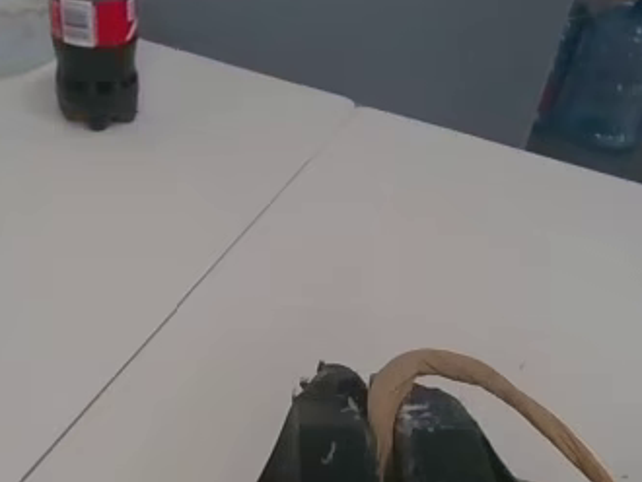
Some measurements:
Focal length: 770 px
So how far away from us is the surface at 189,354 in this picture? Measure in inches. 16 in
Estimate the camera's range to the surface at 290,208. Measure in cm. 52 cm
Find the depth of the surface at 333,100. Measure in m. 0.66 m
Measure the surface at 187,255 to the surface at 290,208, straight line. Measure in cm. 9 cm
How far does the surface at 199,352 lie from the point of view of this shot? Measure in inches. 16 in
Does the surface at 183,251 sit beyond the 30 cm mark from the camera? Yes
